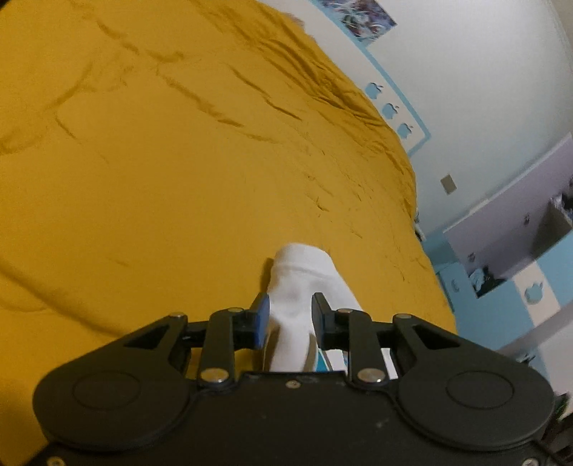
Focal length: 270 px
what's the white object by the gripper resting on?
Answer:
yellow-orange fabric
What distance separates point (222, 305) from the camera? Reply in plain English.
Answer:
Looks like 0.204 metres.
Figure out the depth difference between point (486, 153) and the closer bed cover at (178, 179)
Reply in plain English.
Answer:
1.399 metres, approximately.
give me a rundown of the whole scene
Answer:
A wide, wrinkled yellow-orange cloth fills most of the view, with a white object on it partly hidden behind the black gripper at the bottom. Beyond the cloth there's a light blue panel with cutouts and a pale wall. The room looks tilted, with blurry clutter off to the right.
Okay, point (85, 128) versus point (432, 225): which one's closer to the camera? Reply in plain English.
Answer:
Point (85, 128) is in front.
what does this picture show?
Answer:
A black gripper close to a white object on a rumpled yellow-orange cloth, with a tilted room in the background.
